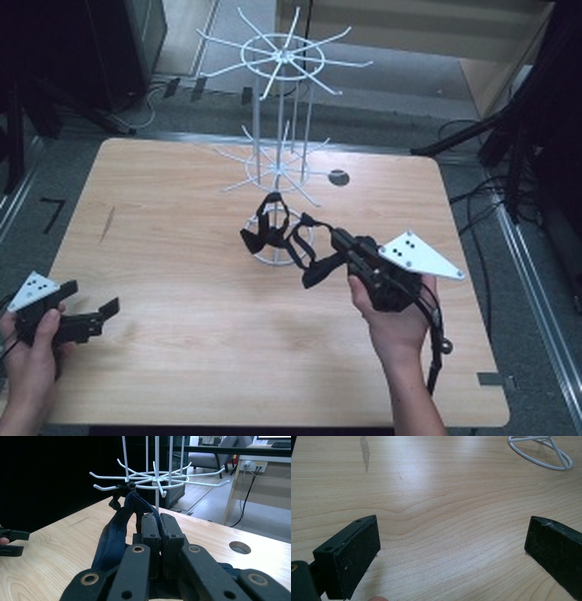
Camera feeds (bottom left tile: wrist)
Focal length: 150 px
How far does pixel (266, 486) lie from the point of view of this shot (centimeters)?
about 119.7 cm
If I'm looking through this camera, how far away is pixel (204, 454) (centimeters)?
about 281.7 cm
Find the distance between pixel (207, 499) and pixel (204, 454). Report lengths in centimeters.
about 114.3 cm
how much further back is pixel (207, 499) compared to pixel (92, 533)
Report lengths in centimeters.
about 171.6 cm
